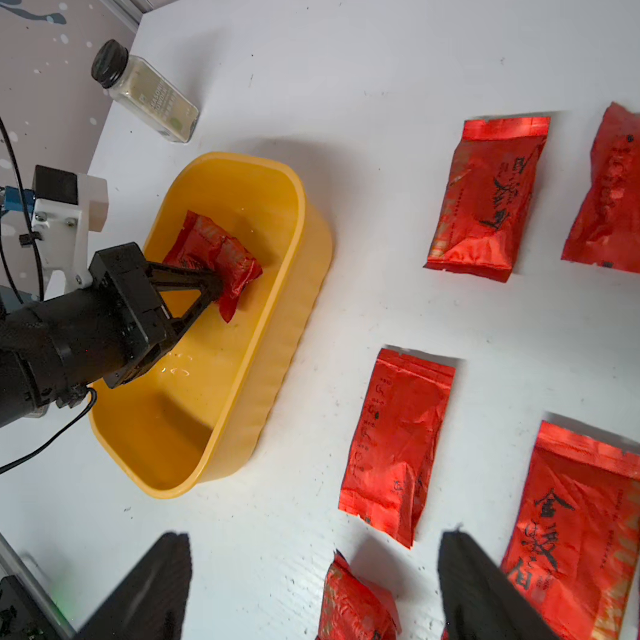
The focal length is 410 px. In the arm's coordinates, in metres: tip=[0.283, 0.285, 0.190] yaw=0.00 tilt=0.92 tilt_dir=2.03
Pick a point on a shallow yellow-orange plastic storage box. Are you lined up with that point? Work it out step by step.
Shallow yellow-orange plastic storage box: pixel (177, 425)
Spot straight below the gripper: (466, 503)
Gap right in the image ≈ -0.244 m
Gap up in the image ≈ 0.052 m
Image right, in the arm's axes = (cos(yaw), sin(yaw)) = (cos(0.00), sin(0.00)) = (1.000, 0.000)
Image up, in the arm's axes = (-sin(yaw), cos(yaw)) = (0.000, 1.000)
Move = gap right × image right + gap up × image up = -0.244 × (1.000, 0.000) + 0.052 × (0.000, 1.000) = (-0.244, 0.052) m
Target = tip + move = (0.283, 0.285) + (-0.244, 0.052) = (0.039, 0.337) m
Length of the move = √((-0.244)² + 0.052²) = 0.249 m
Lined up (within 0.02 m)? 0.249 ≥ 0.02, so no
